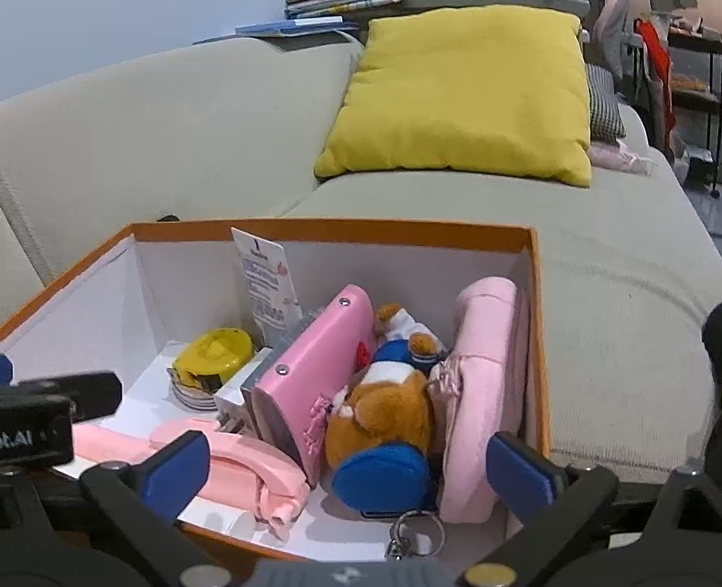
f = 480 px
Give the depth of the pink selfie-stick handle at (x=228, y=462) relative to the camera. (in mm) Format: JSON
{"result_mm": 246}
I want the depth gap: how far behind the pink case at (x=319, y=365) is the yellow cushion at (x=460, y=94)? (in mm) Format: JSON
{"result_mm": 468}
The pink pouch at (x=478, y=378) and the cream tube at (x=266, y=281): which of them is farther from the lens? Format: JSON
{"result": "cream tube"}
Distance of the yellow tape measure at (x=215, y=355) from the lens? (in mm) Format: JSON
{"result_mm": 327}
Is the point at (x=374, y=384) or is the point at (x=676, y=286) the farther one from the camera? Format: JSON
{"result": "point at (x=676, y=286)"}
